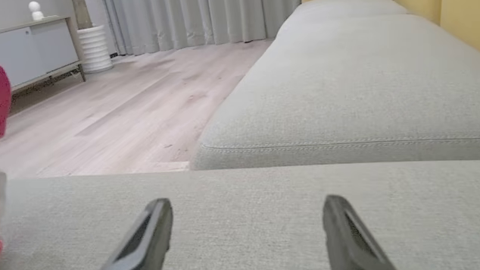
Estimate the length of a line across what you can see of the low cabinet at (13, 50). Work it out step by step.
Actual size ≈ 36.5 cm
Edge pixels: (8, 28), (22, 88)
Size in pixels = sqrt((22 - 8)^2 + (88 - 28)^2) = 62 px
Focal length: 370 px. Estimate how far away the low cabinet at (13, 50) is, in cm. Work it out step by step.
Distance = focal length * actual size / size in pixels = 370 * 36.5 / 62 = 217.8 cm
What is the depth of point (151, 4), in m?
3.614
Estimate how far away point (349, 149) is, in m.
0.519
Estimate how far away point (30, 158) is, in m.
1.605
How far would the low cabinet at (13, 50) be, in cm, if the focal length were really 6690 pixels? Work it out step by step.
Distance = focal length * actual size / size in pixels = 6690 * 36.5 / 62 = 3938.5 cm
